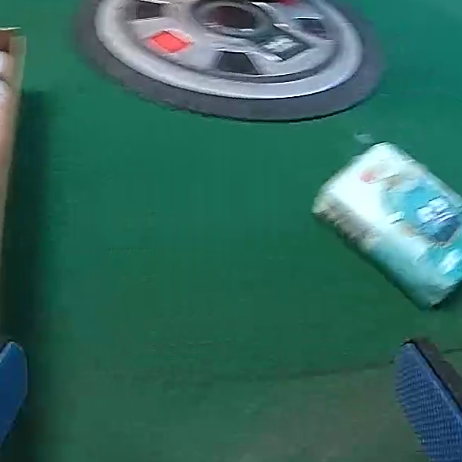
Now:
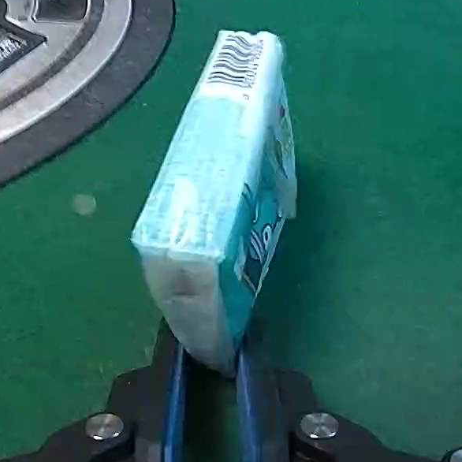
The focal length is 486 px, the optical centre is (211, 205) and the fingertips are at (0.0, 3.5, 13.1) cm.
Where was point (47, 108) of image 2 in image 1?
[328, 85]
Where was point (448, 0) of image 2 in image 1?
out of view
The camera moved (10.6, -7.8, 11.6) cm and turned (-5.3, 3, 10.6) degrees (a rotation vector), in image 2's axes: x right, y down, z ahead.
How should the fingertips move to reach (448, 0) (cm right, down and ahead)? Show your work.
In image 1: out of view, so can't triangulate
Depth ≈ 25.6 cm
Right of the camera ≈ 14.6 cm
Down from the camera ≈ -12.7 cm
From the fingertips = (right, down, depth) − fingertips = (14.6, -12.7, 25.6) − (0.0, 3.5, 13.1) = (14.6, -16.2, 12.5) cm
Would closing now pinch that exact spot? no
